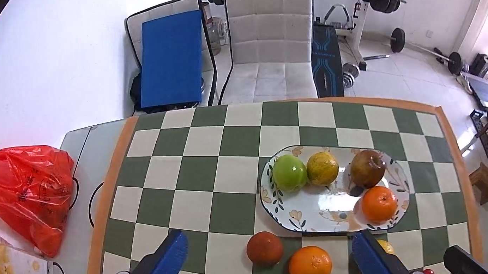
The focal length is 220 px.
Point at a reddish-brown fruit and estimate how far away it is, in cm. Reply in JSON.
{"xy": [264, 249], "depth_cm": 28.7}
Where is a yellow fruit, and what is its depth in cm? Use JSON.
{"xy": [323, 164], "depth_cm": 33.0}
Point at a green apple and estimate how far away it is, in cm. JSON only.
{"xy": [289, 171], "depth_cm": 33.1}
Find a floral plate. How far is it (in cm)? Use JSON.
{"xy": [311, 209], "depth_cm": 35.2}
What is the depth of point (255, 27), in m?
0.836
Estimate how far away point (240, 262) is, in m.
0.325
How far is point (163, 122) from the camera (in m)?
0.463
